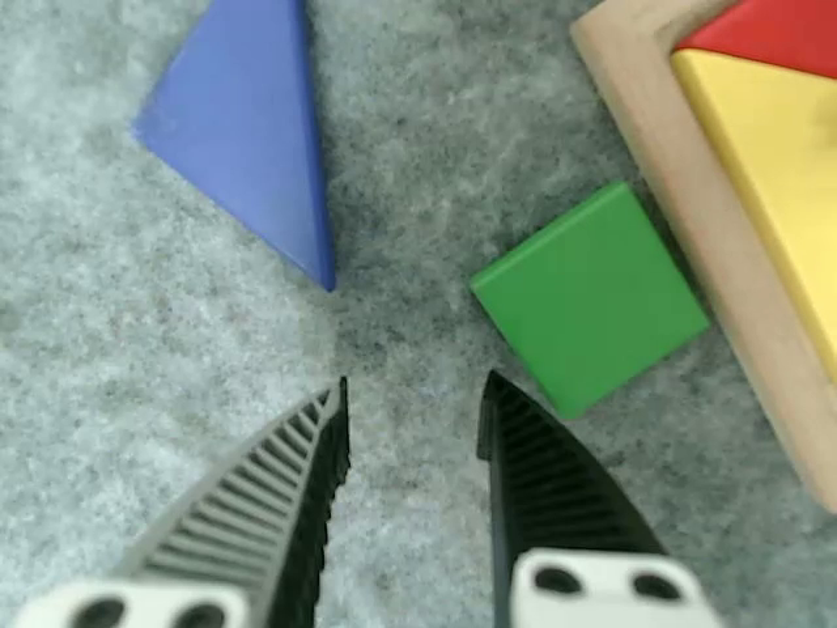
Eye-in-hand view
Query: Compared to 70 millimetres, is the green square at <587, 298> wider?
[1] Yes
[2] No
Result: 2
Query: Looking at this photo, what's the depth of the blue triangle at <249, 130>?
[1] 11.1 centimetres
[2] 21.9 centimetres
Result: 1
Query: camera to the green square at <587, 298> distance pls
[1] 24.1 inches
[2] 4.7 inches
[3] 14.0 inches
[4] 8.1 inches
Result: 2
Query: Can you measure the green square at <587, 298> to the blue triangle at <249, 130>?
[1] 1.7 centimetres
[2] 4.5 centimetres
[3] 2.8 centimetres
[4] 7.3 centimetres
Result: 4
